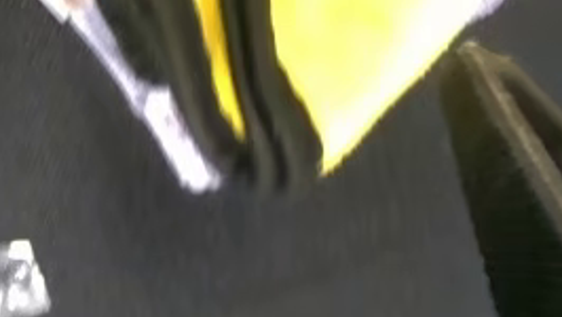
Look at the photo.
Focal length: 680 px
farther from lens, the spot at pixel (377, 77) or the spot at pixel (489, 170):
the spot at pixel (377, 77)
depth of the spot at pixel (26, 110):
18.9 cm
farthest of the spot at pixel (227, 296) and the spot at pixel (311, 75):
the spot at pixel (227, 296)
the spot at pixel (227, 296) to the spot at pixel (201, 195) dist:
3.6 cm
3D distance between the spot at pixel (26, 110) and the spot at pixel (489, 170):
13.0 cm
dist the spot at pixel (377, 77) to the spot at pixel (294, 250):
10.5 cm
